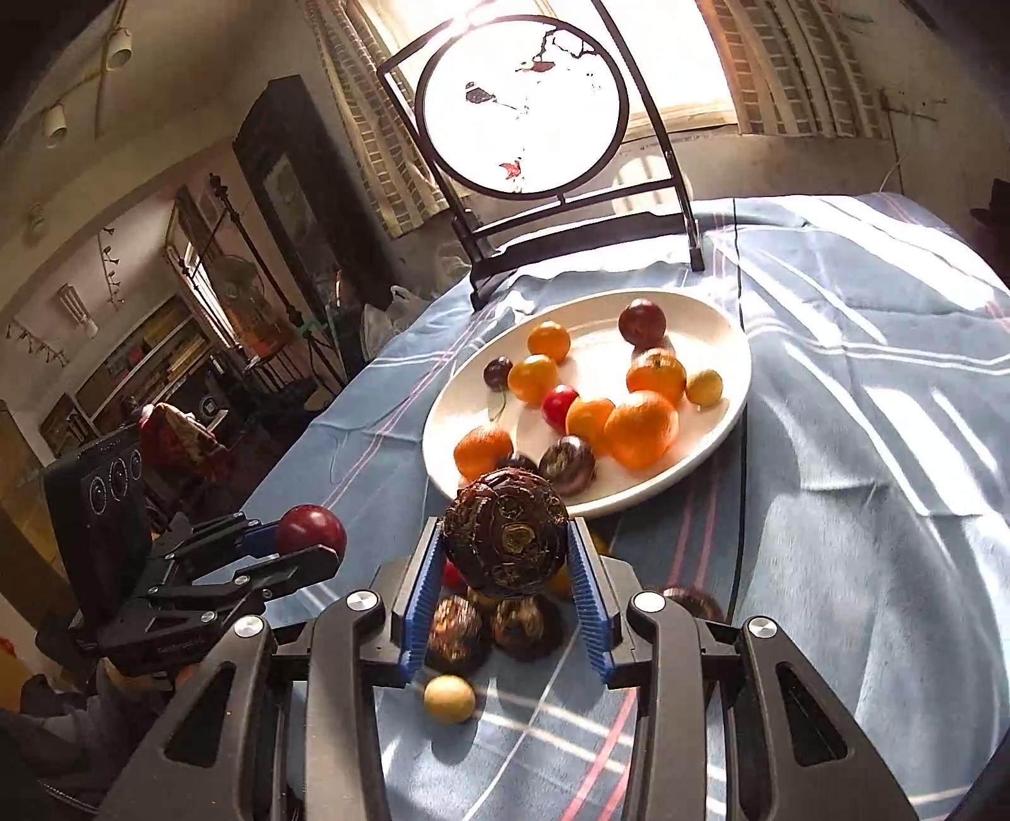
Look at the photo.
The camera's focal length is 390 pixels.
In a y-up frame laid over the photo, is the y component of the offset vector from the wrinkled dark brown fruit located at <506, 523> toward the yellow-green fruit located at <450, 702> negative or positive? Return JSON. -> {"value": "negative"}
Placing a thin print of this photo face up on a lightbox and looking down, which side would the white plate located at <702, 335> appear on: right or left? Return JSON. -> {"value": "right"}
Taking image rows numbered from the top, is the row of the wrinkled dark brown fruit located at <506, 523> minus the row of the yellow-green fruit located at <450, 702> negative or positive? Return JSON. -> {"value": "negative"}
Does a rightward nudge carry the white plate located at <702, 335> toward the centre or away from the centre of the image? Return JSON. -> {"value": "away from the centre"}
